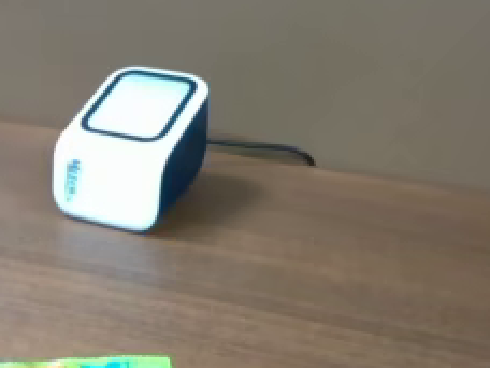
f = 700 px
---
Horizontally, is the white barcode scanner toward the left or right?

left

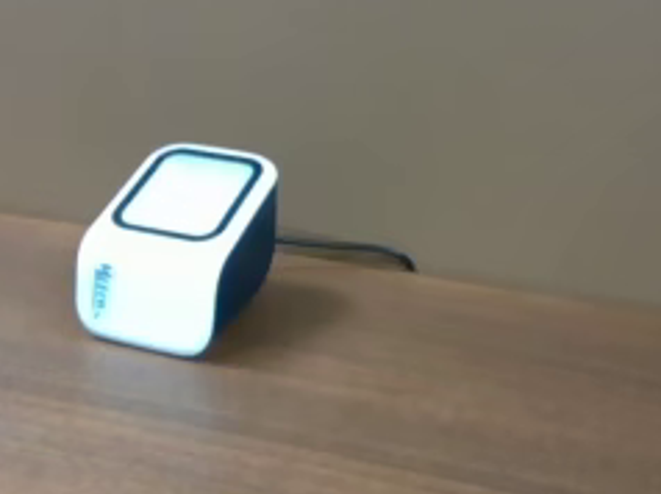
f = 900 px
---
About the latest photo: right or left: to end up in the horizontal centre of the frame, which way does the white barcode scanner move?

right

